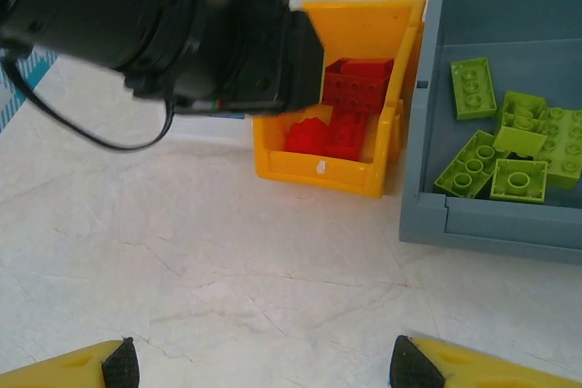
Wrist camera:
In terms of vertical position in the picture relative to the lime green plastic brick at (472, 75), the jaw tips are further down.
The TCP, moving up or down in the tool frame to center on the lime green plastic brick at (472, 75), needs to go 2.5 centimetres up.
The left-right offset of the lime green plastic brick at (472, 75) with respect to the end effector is 20.2 centimetres to the right.
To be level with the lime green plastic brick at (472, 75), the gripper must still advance 32.4 centimetres.
